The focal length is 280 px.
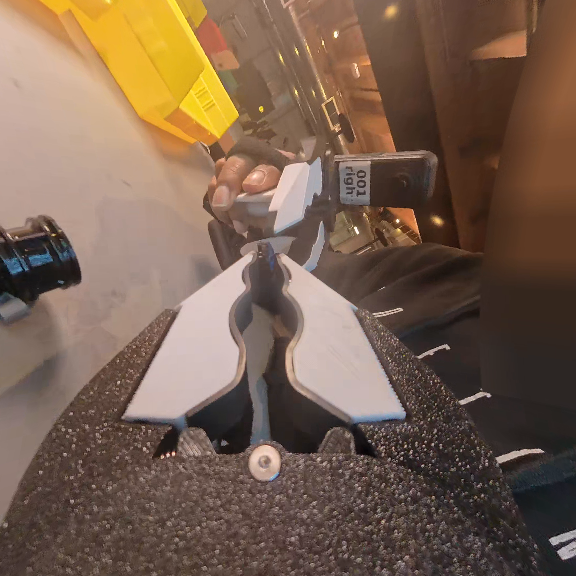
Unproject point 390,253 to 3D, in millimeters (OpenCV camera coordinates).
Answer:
(149, -51, 425)

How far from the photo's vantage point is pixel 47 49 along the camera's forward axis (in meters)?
0.22

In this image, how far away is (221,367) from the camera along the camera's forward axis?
0.246ft

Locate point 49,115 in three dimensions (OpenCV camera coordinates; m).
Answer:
(-0.165, -0.118, 0.183)

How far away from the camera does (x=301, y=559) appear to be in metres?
0.04

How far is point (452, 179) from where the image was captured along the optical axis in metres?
3.98

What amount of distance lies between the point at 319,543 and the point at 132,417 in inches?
1.78

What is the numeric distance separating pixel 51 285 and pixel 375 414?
0.12 metres

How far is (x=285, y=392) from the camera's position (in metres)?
0.28

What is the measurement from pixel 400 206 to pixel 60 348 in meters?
0.26

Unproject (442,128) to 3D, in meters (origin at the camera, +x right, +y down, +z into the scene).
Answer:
(1.910, -1.975, 3.597)

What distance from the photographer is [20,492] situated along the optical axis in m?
0.05

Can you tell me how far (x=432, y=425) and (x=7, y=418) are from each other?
0.422ft

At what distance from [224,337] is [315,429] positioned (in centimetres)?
3.6

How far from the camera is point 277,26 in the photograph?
4.57 meters

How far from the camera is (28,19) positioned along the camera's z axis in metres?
0.22

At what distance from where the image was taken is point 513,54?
8.387 ft

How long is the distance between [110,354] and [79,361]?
17mm
